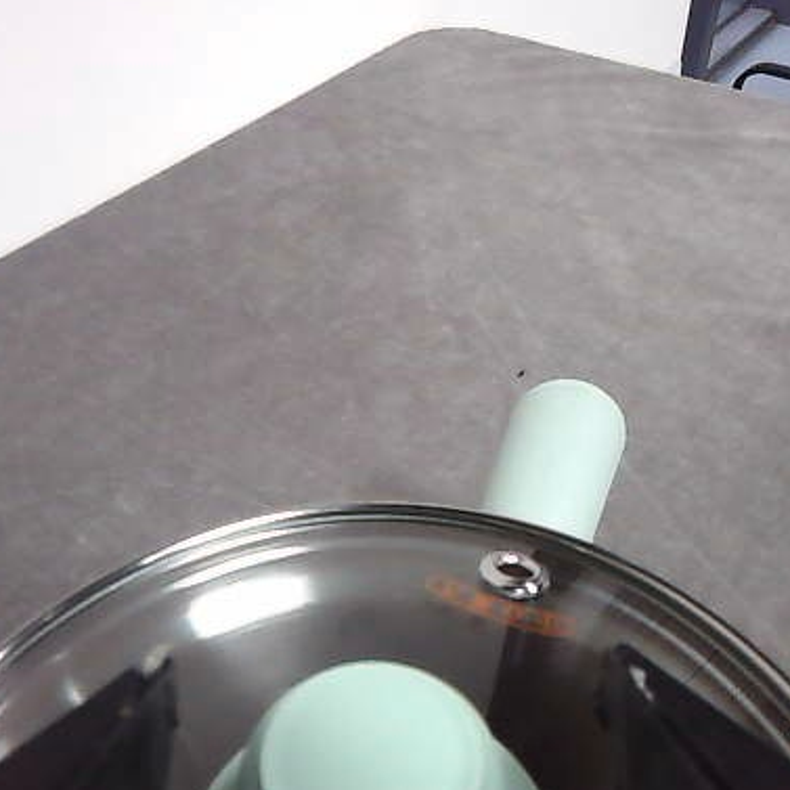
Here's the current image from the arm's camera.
* **remaining fingertip advance to the lid at 512,608:** 6.0 cm
* **sideways offset of the lid at 512,608 from fingertips:** right 2.3 cm
